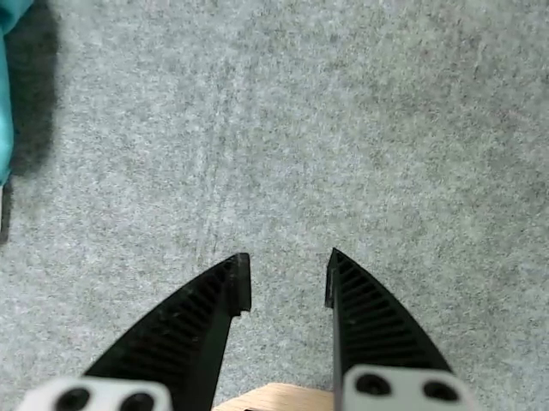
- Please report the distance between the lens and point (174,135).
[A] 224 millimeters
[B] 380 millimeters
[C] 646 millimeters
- [A] 224 millimeters
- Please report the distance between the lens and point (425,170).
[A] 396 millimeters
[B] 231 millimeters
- [B] 231 millimeters
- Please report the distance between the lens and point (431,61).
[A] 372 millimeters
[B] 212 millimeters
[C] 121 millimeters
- [B] 212 millimeters
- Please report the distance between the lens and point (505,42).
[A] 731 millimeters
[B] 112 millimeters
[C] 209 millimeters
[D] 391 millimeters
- [C] 209 millimeters
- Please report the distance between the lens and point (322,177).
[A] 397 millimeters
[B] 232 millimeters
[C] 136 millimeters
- [B] 232 millimeters
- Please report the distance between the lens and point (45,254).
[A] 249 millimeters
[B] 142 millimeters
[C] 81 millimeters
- [A] 249 millimeters
